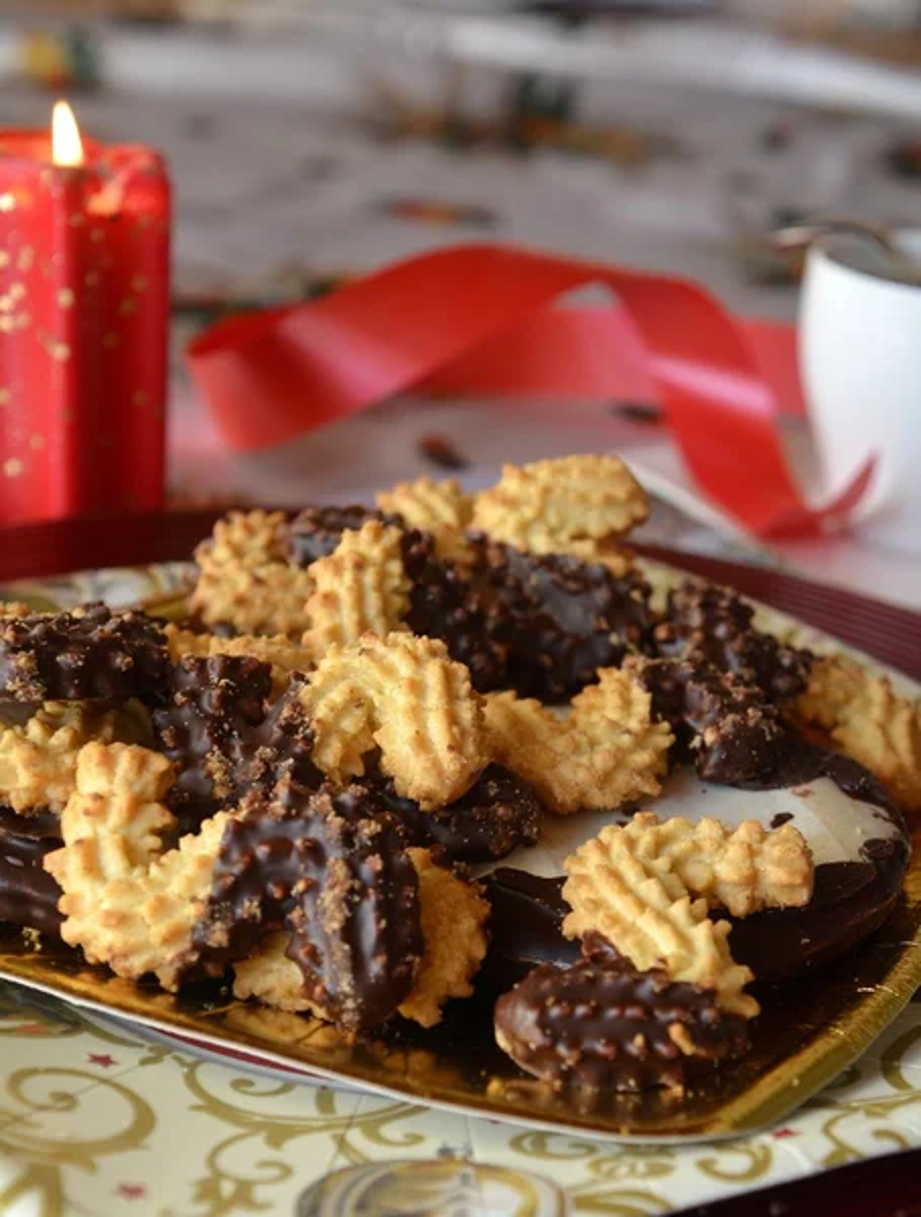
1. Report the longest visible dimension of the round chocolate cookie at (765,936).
roughly 8.1 centimetres
